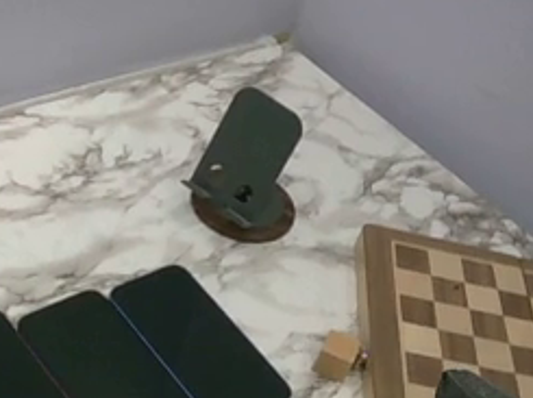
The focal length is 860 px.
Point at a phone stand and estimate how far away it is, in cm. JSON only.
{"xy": [240, 201], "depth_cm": 71.1}
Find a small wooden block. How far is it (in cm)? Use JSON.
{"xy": [342, 351], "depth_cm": 62.8}
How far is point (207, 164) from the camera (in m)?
0.711
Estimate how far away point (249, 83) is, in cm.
90.5
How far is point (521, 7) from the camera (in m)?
0.801
